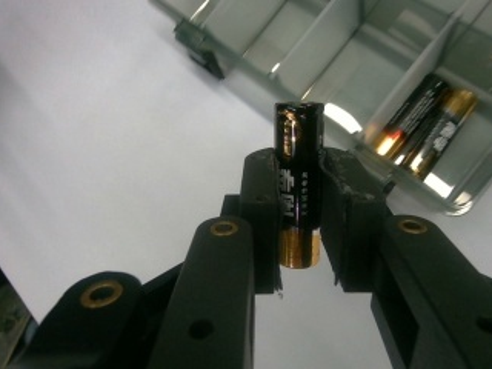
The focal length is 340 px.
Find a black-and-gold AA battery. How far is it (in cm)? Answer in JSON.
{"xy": [299, 116], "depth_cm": 8.2}
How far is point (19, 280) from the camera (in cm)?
22.1
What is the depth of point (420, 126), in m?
0.159
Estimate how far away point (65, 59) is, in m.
0.241
